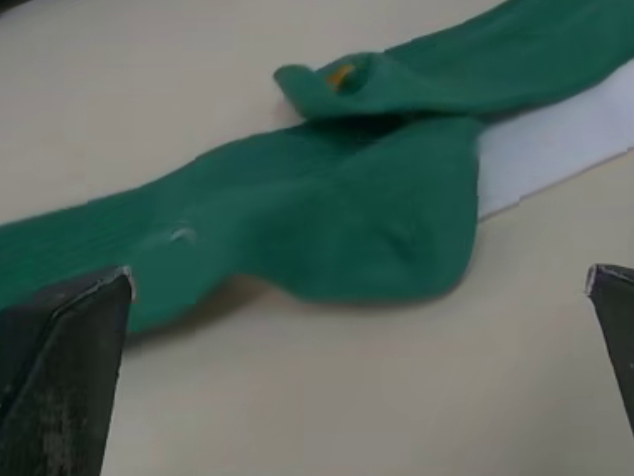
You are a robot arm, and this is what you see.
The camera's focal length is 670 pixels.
Given 11cm, is the spot at (430,311) nearer the camera than that? Answer: No
How far does the spot at (272,184) lie from the point of view of this shot? In cm, please. Tell me briefly. Answer: Its depth is about 21.6cm.
Can you see whether the spot at (415,117) or the spot at (159,242) is farther from the camera? Tell me briefly. Answer: The spot at (415,117) is further.
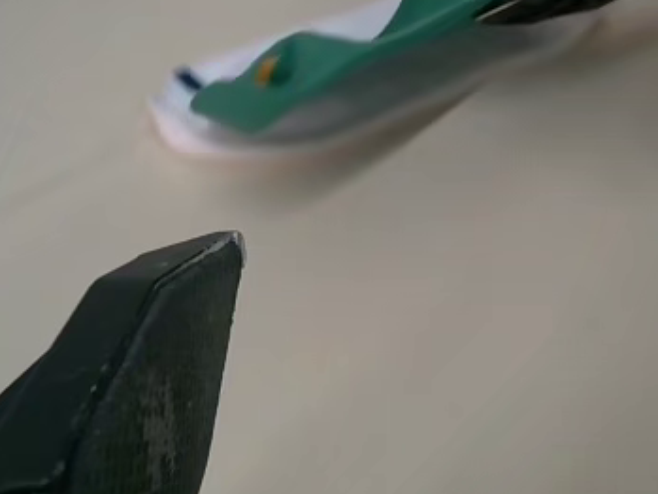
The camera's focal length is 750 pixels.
Given 4cm, is the spot at (132,423) nearer the camera than that? Answer: No
How far does the spot at (174,419) lie from the point of view of this shot? In cm, please. Tell me briefly. Answer: Its depth is about 7.8cm.
Can you see whether the spot at (91,317) or the spot at (566,91) is farther from the camera? Tell me briefly. Answer: The spot at (566,91) is further.
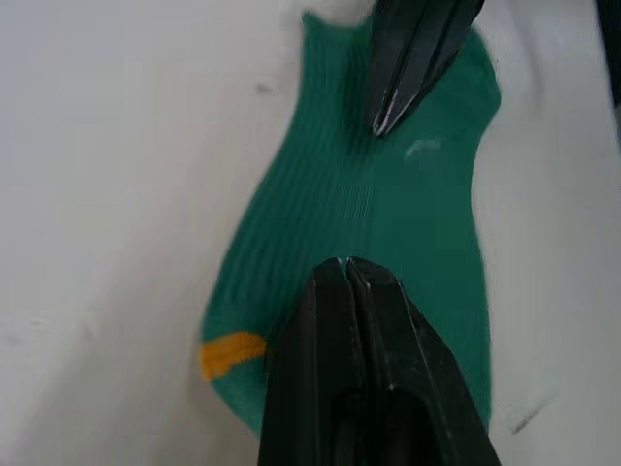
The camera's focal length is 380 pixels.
Given 25cm, is the spot at (482,89) nearer the camera than that? Answer: Yes
How far does the spot at (310,61) lie from the point of view of this shot? In cm, please. Tell me briefly. Answer: Its depth is about 15.4cm.
Can you see whether the spot at (539,400) or the spot at (366,438) is farther from the camera? Tell me briefly. Answer: The spot at (539,400) is further.
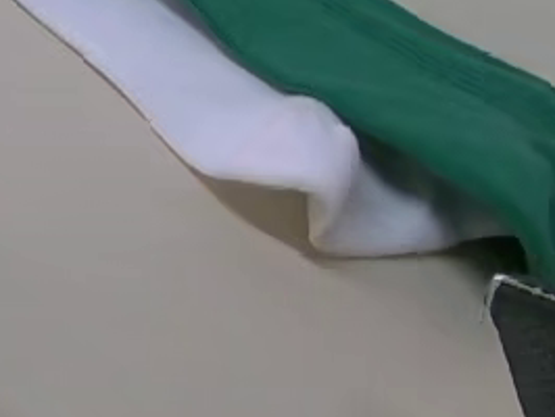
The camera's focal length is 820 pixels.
Given 12cm, is the spot at (159,101) nearer the camera than that? Answer: No
How far does the spot at (447,197) lie from the point of view of this shot? In cm, please. Tell me briefly. Answer: Its depth is about 19.1cm.
Can you see whether the spot at (184,38) or the spot at (314,130) is farther from the camera? Tell me briefly. Answer: The spot at (184,38) is further.
